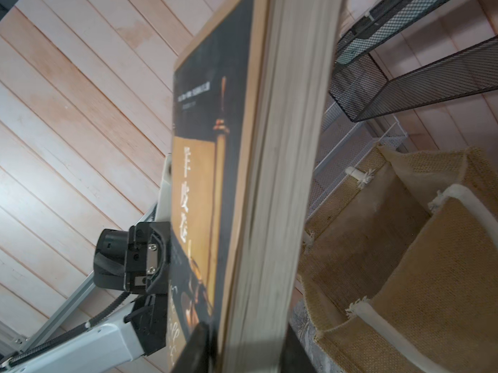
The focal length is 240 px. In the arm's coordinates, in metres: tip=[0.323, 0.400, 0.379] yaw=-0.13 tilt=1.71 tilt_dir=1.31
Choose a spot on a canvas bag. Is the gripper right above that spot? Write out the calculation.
Canvas bag: pixel (453, 284)
Spot straight below the gripper: (246, 334)
Gap right in the picture: about 0.108 m
Gap up in the picture: about 0.148 m
Picture right, in the arm's axes = (cos(yaw), sin(yaw)) = (cos(-0.13), sin(-0.13)) = (0.992, -0.130)
Picture up, in the arm's axes = (-sin(yaw), cos(yaw)) = (0.130, 0.992)
Move = gap right * picture right + gap up * picture up = 0.108 * (0.992, -0.130) + 0.148 * (0.130, 0.992) = (0.126, 0.133) m
New position = tip + move = (0.323, 0.400) + (0.126, 0.133) = (0.449, 0.533) m
Length of the move = sqrt(0.126^2 + 0.133^2) = 0.183 m
Lined up (within 0.02 m)? 0.183 >= 0.02, so no
